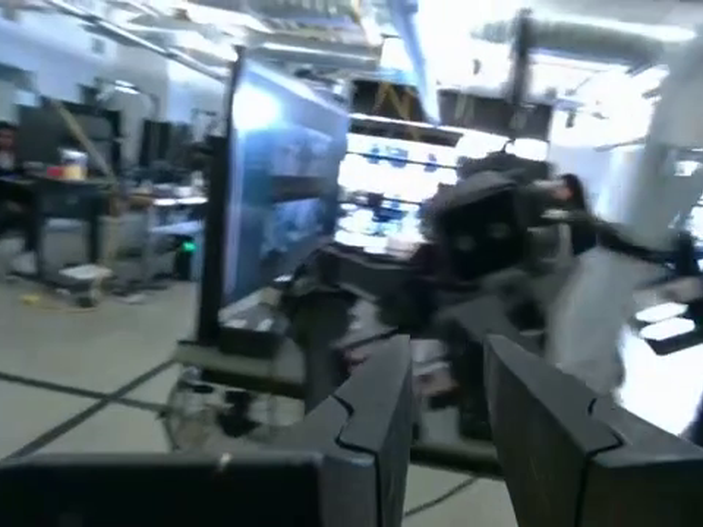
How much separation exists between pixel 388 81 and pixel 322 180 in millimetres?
4220

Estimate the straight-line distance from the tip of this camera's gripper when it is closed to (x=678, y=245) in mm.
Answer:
183

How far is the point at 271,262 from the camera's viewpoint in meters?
1.012

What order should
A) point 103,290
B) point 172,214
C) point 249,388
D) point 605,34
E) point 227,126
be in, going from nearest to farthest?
1. point 227,126
2. point 249,388
3. point 605,34
4. point 103,290
5. point 172,214

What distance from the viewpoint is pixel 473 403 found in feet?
0.658

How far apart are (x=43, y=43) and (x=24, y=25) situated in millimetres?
178

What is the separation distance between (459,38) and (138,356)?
378.8cm

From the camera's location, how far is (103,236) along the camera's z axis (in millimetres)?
4710

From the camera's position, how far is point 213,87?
5741mm

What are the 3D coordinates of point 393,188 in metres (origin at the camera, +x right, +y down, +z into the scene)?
(0.444, -0.780, 4.913)

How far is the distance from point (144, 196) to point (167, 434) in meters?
3.555

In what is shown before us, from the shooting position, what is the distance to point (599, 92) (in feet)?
14.130

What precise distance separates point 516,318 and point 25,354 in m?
3.767

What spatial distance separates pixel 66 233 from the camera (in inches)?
181.22

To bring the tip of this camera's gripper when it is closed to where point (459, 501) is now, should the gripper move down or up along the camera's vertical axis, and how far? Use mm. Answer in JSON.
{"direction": "down", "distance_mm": 379}

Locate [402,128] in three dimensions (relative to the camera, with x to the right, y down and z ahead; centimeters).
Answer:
(53.4, -140.2, 489.9)

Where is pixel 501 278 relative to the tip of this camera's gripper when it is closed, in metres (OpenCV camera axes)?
(0.053, -0.013, 0.123)

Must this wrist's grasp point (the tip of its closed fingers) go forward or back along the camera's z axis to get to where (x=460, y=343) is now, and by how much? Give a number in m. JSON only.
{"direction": "forward", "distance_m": 0.092}

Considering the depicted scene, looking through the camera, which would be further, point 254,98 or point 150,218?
point 150,218

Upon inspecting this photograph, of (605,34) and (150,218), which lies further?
(150,218)

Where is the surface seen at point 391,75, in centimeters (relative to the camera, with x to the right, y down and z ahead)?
(44.1, -201.4, 506.9)

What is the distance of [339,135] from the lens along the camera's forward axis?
1.300 m

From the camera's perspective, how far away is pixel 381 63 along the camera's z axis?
5.042m

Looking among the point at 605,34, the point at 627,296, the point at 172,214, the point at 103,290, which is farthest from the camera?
the point at 172,214

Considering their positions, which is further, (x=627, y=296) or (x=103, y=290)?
(x=103, y=290)

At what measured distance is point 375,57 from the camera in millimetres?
5057

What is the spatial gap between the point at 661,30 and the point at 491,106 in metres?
1.628
